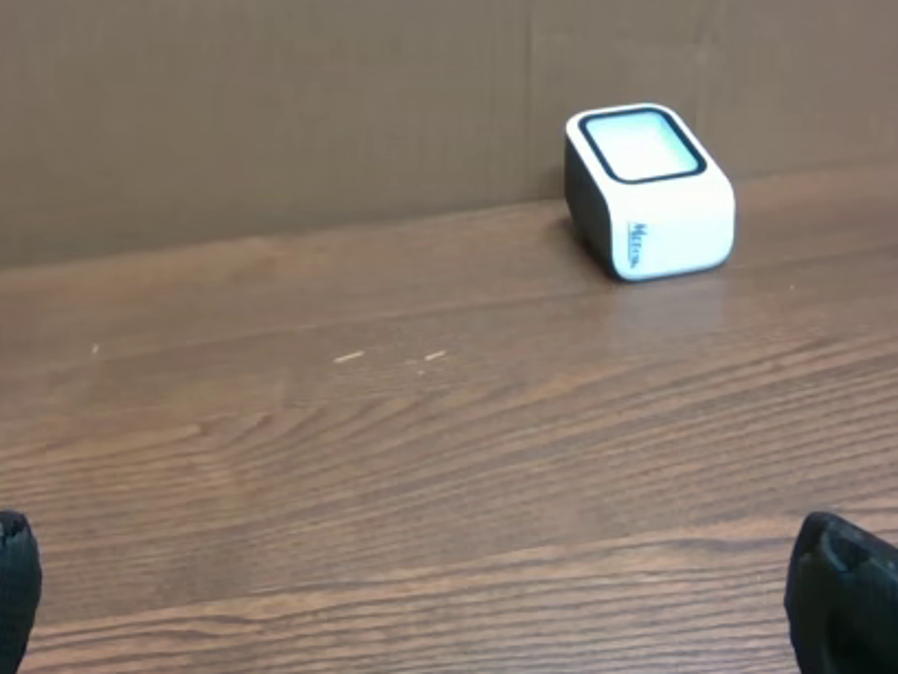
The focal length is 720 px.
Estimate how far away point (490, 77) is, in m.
0.593
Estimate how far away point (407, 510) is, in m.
0.332
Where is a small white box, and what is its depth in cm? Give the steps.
Pixel: (648, 189)
Opposite edges: (567, 204), (725, 177)
Size in the image = √((725 - 567)² + (204 - 177)²) = 160 px
Physical size ≈ 11.2 cm
Distance from the camera = focal length × physical size / size in the image = 720 × 11.2 / 160 = 50.4 cm
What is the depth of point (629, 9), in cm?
57.3
